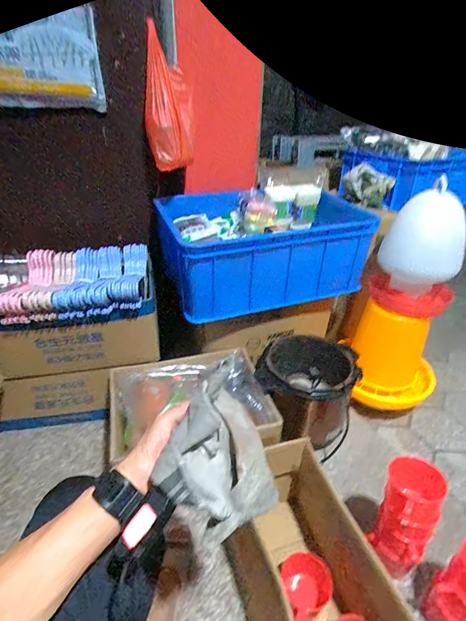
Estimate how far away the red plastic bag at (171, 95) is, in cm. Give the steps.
Opposite edges: (156, 31), (156, 166)
Actual span ≈ 38.3 cm
Apparent span = 166 - 31 = 135 px
Focal length ≈ 340 px
Depth = focal length · actual span / apparent span = 340 · 38.3 / 135 = 96.5 cm
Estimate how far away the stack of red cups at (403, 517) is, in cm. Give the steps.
Opposite edges: (426, 460), (392, 576)
Actual span ≈ 24.7 cm
Apparent span = √((426 - 392)² + (576 - 460)²) = 121 px
Depth = focal length · actual span / apparent span = 340 · 24.7 / 121 = 69.4 cm
